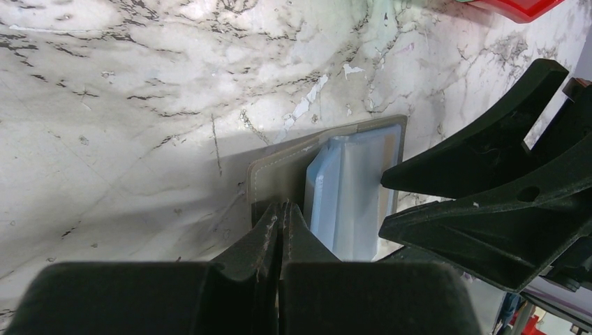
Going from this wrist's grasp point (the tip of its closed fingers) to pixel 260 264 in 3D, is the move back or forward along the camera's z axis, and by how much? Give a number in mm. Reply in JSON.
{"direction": "back", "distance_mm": 74}

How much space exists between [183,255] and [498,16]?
35.7cm

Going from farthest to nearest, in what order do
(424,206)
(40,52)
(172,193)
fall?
(424,206) → (172,193) → (40,52)

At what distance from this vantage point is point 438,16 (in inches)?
9.21

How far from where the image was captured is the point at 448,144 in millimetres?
200

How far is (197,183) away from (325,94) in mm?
92

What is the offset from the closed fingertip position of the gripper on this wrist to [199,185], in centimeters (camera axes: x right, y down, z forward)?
(-4.2, -1.1, 0.1)

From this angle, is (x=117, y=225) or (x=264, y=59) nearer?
(x=117, y=225)

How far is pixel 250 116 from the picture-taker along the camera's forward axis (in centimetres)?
15.7

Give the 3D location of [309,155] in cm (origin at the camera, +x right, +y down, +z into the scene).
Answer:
(0.7, -0.9, 19.1)

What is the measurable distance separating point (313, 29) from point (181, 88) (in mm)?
79

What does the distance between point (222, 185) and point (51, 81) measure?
81mm

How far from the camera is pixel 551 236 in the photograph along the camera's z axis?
14.8 centimetres

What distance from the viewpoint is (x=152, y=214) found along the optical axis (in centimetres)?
13.9

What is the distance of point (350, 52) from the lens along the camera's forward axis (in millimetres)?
187

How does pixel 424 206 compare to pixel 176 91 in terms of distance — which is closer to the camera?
pixel 176 91

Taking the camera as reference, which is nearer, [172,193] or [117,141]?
[117,141]

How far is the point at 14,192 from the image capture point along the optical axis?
0.347 feet

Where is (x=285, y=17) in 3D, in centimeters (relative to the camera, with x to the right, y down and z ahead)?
(-0.7, -7.8, 15.2)

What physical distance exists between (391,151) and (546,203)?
0.11 m

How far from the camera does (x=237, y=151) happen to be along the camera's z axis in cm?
15.8

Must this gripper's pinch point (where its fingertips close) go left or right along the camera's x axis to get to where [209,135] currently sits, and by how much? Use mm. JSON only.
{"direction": "left", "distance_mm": 36}

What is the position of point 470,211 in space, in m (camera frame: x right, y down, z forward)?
(0.090, 0.021, 0.157)

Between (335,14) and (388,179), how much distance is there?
0.12 m

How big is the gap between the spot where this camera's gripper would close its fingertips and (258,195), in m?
0.03

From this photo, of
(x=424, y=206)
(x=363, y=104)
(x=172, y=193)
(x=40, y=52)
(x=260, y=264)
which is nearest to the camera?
(x=260, y=264)

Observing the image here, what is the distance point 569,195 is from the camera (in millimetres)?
129
